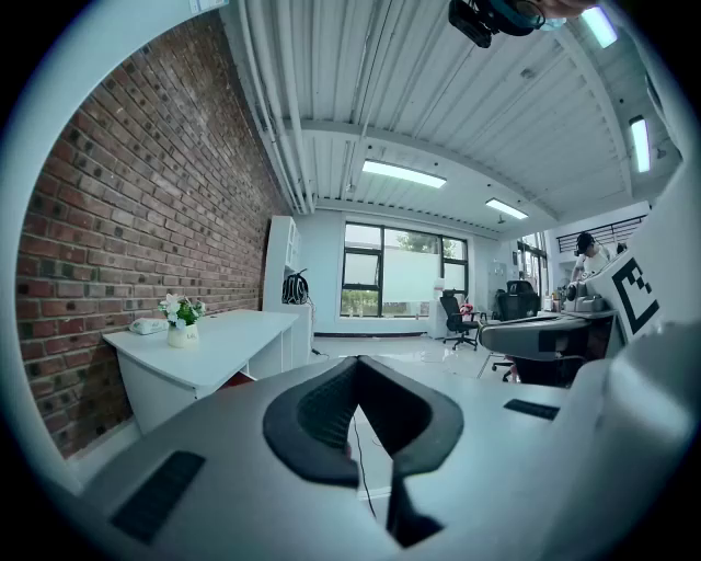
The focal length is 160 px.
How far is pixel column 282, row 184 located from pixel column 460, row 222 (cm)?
434.5
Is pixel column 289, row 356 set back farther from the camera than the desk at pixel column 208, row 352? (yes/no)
yes
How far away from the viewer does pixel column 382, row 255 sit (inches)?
151.1
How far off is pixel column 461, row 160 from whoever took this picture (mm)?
1775
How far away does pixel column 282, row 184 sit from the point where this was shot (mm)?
2266
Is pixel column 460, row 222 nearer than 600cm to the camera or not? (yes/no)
yes
